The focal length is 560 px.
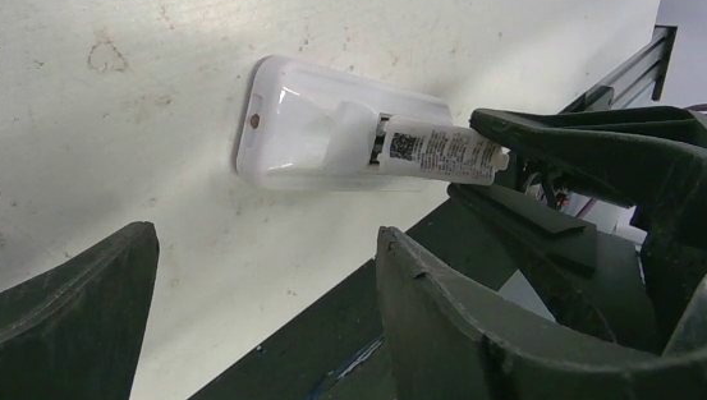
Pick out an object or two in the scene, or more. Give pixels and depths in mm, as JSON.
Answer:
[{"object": "cover", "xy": [436, 148], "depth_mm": 237}, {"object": "white remote control", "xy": [295, 120], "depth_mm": 197}]

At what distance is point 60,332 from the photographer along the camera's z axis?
8.3cm

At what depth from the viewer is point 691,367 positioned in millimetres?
42

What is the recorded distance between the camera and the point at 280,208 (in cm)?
23.4

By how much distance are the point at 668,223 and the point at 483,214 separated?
0.09 m

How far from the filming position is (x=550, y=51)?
0.42m

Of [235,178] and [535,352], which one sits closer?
[535,352]

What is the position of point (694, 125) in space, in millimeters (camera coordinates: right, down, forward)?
(113, -25, 197)

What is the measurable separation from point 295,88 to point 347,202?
0.09 m

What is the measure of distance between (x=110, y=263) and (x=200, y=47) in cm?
9.3

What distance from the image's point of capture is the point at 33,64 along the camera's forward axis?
0.13 m

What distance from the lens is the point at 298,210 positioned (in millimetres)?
244

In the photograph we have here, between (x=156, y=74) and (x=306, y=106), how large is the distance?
0.185 feet

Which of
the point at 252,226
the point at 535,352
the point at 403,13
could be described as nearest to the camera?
the point at 535,352

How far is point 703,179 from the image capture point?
14.4 cm

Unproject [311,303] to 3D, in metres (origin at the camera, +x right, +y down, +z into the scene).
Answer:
(-0.022, 0.051, 0.276)

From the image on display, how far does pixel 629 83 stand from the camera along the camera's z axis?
628 mm

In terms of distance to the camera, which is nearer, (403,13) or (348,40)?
(348,40)
